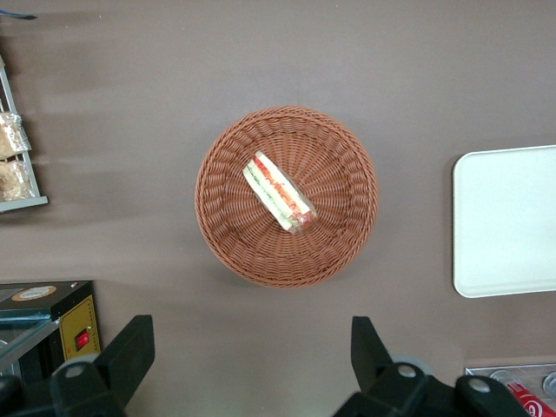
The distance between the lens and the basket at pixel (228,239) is 57.9cm.
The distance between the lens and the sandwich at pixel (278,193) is 48.9cm.
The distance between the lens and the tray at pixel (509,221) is 60.1cm.
